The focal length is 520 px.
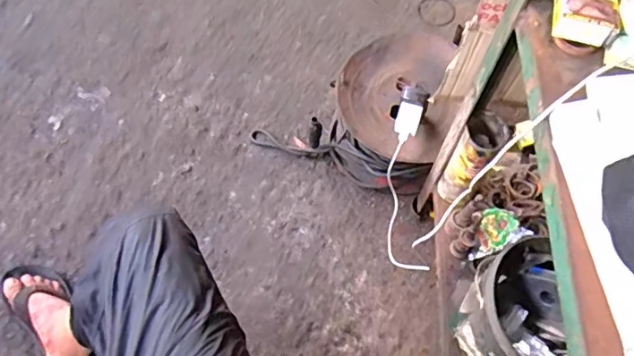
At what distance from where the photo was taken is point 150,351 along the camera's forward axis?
534 millimetres

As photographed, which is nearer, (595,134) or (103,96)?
(595,134)

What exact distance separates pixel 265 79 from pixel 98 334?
774mm

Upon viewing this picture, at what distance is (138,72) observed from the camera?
1.235m

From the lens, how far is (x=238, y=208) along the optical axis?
3.582ft

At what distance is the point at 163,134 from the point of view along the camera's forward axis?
117.3 cm

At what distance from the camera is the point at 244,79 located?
48.93 inches

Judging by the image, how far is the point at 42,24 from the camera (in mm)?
1300

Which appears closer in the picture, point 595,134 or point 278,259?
point 595,134

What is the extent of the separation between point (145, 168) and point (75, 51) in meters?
0.384

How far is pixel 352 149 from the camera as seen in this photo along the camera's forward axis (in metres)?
1.076

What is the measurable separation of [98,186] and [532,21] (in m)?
0.890

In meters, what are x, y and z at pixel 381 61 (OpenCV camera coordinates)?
(0.130, -0.237, 1.061)

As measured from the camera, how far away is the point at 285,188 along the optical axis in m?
1.117

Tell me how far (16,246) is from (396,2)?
104.0 centimetres

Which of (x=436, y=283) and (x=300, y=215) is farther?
(x=300, y=215)

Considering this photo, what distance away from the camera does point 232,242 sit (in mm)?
1062

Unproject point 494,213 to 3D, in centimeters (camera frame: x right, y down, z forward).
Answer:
(29.6, 5.9, 87.1)

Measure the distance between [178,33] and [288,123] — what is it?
1.260ft

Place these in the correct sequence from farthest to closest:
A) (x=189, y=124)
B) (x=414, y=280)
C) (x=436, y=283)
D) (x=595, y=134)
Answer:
(x=189, y=124)
(x=414, y=280)
(x=436, y=283)
(x=595, y=134)

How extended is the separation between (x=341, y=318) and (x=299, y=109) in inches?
19.09

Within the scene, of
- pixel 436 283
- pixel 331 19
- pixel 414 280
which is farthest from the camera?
pixel 331 19

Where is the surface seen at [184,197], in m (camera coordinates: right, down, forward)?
(-0.277, 0.040, 1.091)
